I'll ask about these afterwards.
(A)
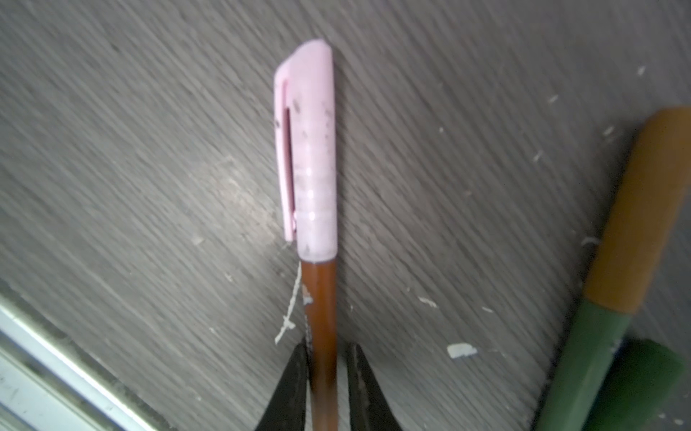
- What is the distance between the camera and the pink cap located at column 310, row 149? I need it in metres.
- 0.070m
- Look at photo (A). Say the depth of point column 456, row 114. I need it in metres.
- 0.077m
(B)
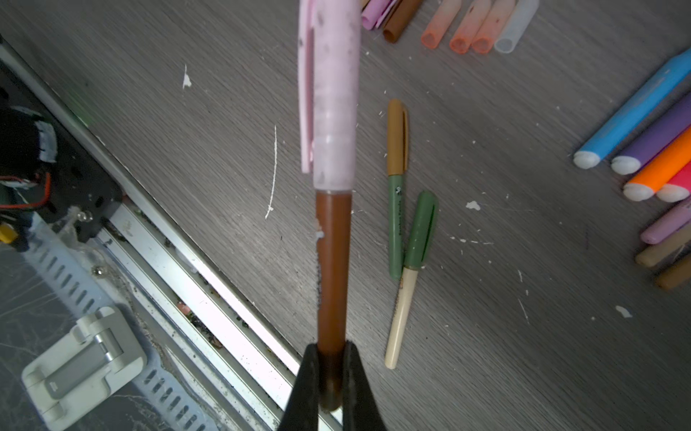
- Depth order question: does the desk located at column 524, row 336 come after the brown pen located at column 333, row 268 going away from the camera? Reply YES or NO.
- YES
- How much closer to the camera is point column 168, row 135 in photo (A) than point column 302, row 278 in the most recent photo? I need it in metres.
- 0.137m
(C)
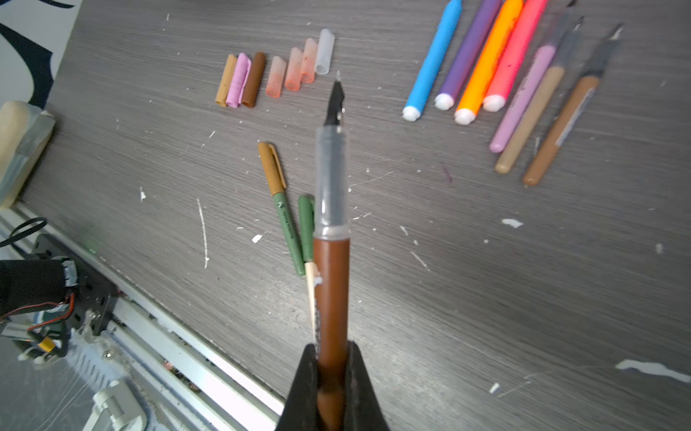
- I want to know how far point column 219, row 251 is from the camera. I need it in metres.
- 0.270m
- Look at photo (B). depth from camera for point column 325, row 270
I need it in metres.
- 0.079m
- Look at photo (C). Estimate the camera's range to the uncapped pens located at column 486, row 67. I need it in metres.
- 0.189m
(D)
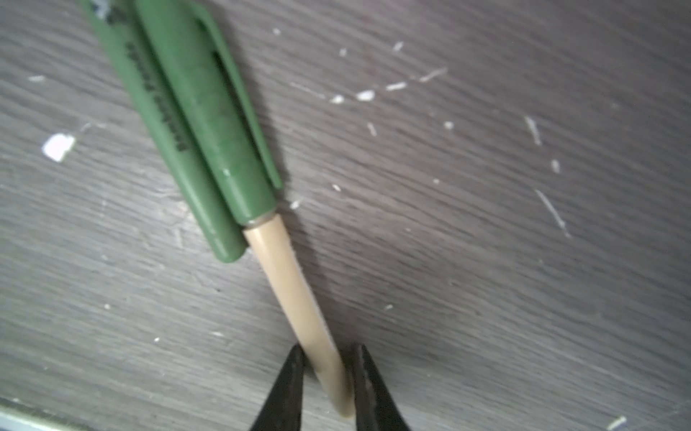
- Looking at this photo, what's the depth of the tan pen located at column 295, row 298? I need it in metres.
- 0.079m
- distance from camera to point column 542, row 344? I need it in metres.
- 0.092m
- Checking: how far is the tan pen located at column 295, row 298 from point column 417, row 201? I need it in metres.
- 0.050m
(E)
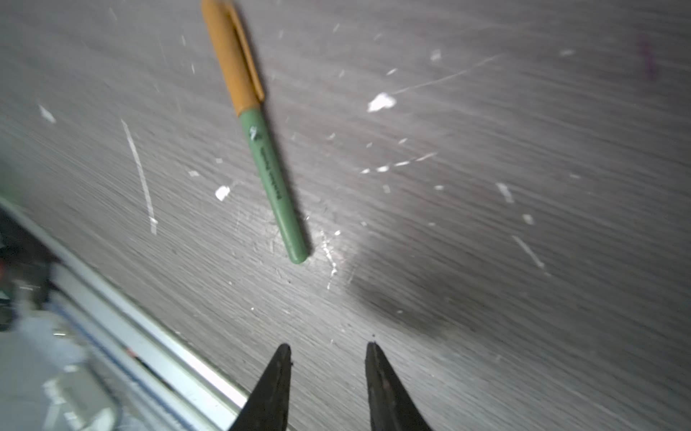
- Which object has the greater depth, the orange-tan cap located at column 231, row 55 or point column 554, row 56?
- the orange-tan cap located at column 231, row 55
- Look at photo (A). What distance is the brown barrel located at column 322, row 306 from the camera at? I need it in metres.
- 0.080m
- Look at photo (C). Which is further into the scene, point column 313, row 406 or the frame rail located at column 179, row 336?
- the frame rail located at column 179, row 336
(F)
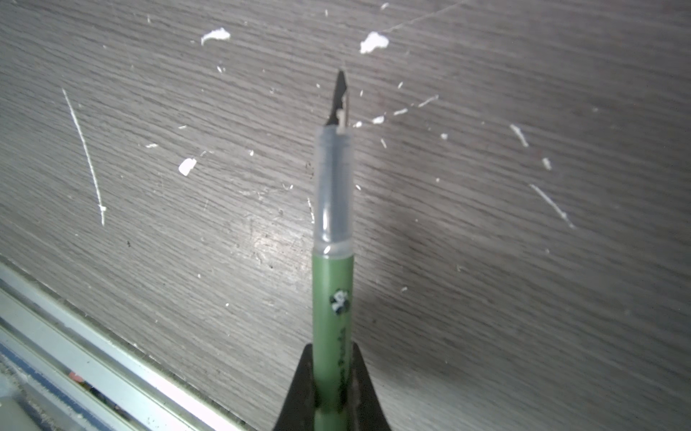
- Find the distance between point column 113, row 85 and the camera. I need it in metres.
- 0.133m
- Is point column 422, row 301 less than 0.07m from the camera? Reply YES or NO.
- NO
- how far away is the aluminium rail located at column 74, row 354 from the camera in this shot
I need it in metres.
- 0.167m
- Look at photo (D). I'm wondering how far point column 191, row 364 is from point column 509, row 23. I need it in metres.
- 0.154m
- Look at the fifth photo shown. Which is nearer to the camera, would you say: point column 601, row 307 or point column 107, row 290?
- point column 601, row 307
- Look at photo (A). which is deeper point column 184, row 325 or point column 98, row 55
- point column 184, row 325
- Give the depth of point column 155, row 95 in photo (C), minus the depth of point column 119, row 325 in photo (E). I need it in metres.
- 0.131m
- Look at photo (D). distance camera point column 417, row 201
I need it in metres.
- 0.079m
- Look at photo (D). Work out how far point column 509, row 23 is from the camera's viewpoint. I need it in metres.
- 0.066m
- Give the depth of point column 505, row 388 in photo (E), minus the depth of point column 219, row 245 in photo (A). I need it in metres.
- 0.023m
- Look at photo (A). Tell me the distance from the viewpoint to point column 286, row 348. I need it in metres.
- 0.097m
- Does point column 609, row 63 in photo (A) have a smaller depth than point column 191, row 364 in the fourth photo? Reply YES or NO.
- YES
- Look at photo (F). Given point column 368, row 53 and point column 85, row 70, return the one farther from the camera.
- point column 85, row 70
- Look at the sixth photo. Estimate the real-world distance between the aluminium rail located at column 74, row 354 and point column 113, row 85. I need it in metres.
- 0.172m
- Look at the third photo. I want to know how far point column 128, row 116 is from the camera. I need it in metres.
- 0.354m
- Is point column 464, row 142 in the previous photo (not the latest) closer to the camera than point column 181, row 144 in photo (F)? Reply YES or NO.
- YES
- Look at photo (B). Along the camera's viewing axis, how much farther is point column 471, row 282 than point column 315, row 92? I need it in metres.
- 0.131m
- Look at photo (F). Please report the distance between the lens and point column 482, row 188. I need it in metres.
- 0.093m
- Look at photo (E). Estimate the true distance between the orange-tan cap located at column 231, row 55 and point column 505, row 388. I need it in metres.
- 0.200m
